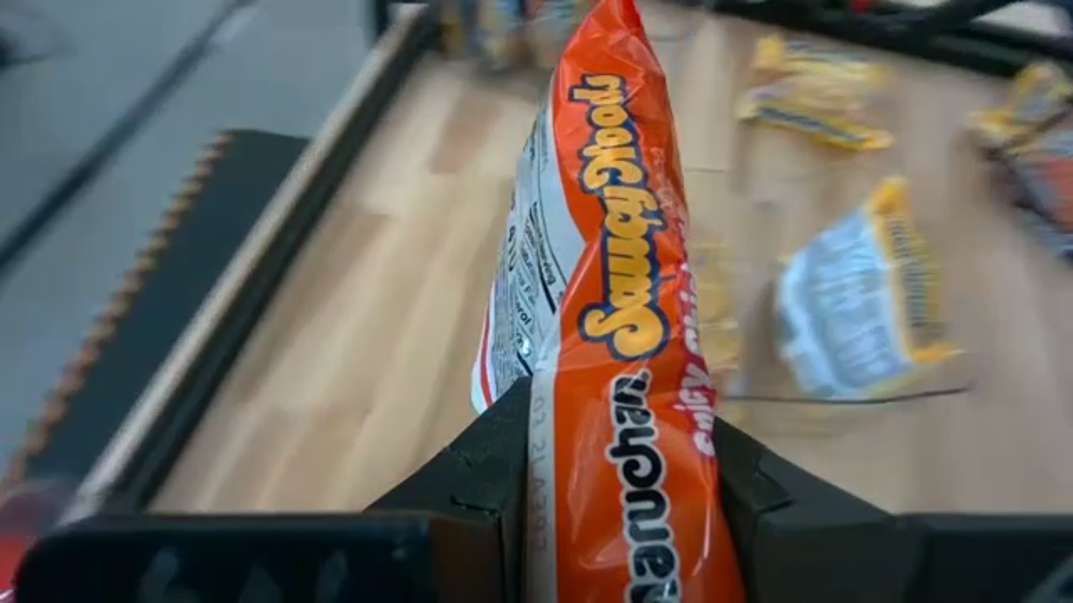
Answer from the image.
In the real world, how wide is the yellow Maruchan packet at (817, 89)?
115 millimeters
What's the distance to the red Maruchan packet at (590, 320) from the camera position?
84 millimeters
